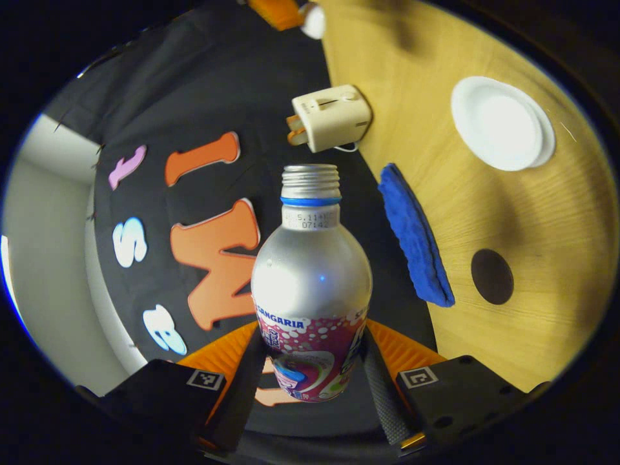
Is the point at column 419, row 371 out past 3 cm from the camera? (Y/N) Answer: Y
